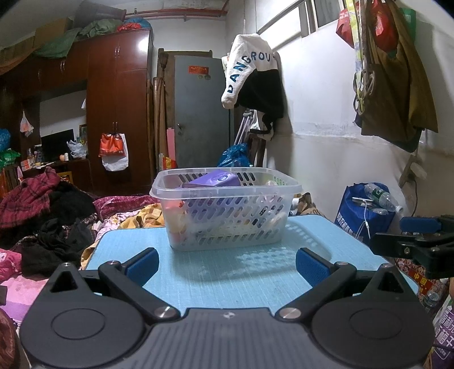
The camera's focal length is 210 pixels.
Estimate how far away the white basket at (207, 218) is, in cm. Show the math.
True size ≈ 24.8 cm
Edges: (162, 210), (291, 204)
Size in pixels = √((291 - 162)² + (210 - 204)²) = 129 px
Distance from the camera = focal length × true size / size in pixels = 210 × 24.8 / 129 = 40.4 cm
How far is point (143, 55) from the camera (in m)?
1.91
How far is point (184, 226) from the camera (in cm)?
38.0
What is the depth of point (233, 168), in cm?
53.0
